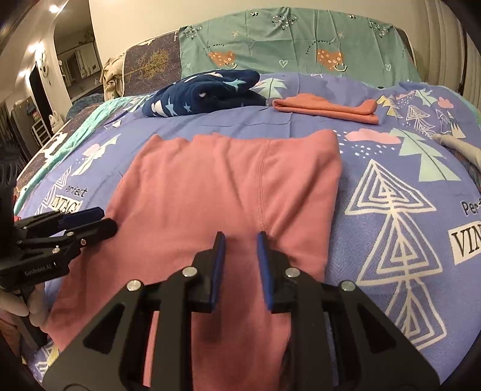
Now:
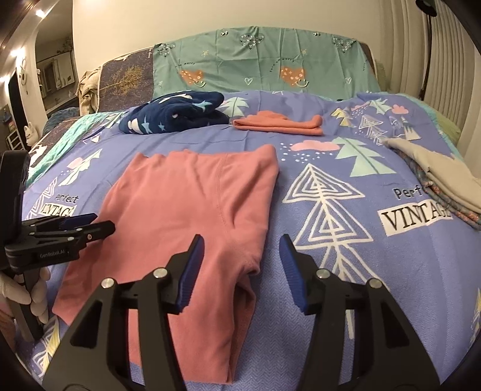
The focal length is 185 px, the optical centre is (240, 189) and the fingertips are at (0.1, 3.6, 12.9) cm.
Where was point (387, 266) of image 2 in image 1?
[450, 304]
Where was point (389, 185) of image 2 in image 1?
[458, 196]
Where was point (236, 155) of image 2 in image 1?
[282, 141]
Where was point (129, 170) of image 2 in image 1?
[140, 156]
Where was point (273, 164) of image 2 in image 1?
[333, 158]
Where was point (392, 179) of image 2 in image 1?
[459, 189]
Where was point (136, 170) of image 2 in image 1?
[151, 157]
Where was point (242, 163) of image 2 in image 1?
[292, 153]
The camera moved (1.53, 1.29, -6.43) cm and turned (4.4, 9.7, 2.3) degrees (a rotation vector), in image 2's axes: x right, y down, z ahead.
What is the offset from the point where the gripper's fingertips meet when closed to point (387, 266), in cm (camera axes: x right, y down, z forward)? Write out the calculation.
Same point in image 1: (450, 304)
Lens distortion: too large to triangulate
Depth by eye ≈ 12.8 cm
Right of the camera ≈ 14.6 cm
Down from the camera ≈ 7.6 cm
Offset = (right, down, depth) − fingertips = (14.6, 7.6, 12.8) − (0.1, 3.6, 12.9) = (14.5, 4.0, -0.1) cm
Is that point where the fingertips would close? no
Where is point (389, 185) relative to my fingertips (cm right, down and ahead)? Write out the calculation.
Same point in image 1: (458, 196)
Lens distortion: significant, but it mostly cancels in the depth
Corrected for the turn = (458, 196) rotated by (-4.4, -9.7, -2.3) degrees = (396, 201)
Parallax in y = 201 − 185 = 16 px
Pixels from centre = 201 − 189 = 12 px
Depth = (focal length × move down − pixels from centre × move ahead) ÷ parallax = (185 × 1.29 − 12 × (-6.43)) ÷ 16 = (238.65 − (-77.16)) ÷ 16 = 315.81 ÷ 16 = 19.7 cm
Right of the camera ≈ 20.9 cm
Down from the camera ≈ -0.6 cm
Offset = (right, down, depth) − fingertips = (20.9, -0.6, 19.7) − (0.1, 3.6, 12.9) = (20.8, -4.2, 6.8) cm
Is that point where the fingertips would close? no
